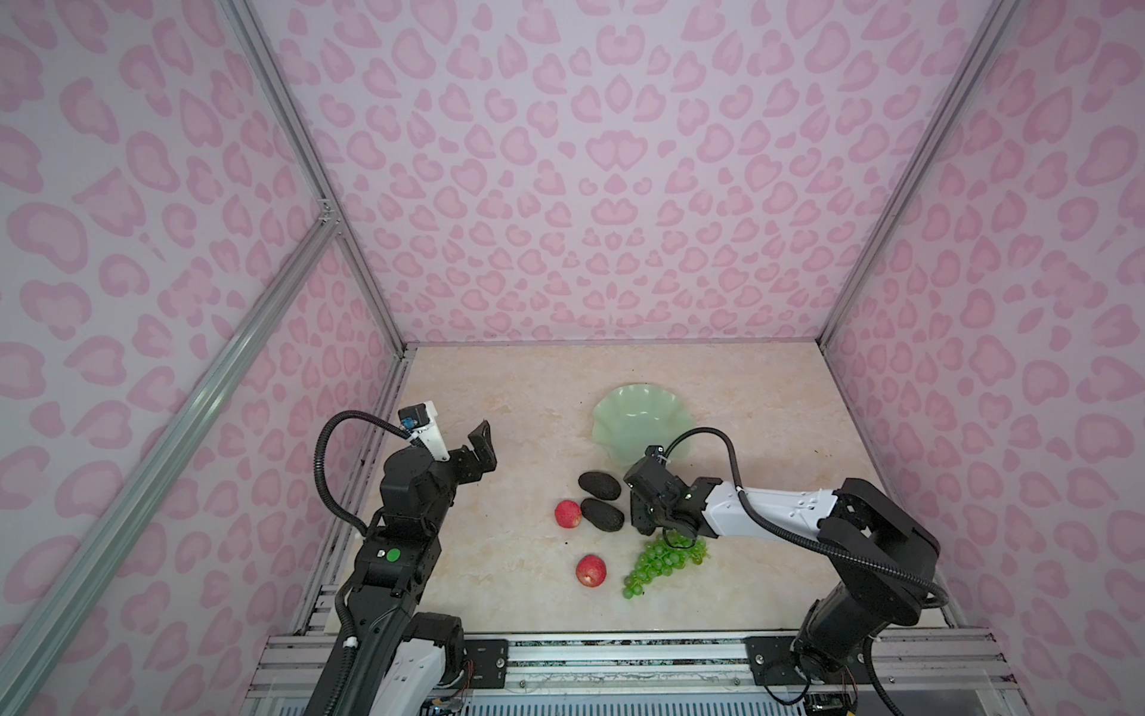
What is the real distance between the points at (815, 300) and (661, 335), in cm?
40.7
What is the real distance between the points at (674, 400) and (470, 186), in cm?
64.5
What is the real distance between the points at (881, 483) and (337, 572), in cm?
116.2
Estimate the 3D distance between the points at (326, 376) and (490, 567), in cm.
53.1
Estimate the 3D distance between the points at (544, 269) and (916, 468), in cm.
93.7
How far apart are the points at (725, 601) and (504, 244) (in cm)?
87.5
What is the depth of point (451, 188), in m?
0.94
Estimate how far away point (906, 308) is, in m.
0.97
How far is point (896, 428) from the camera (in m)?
1.00
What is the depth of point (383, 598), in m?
0.49
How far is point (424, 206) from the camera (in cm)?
96.7
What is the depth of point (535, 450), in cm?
102.7
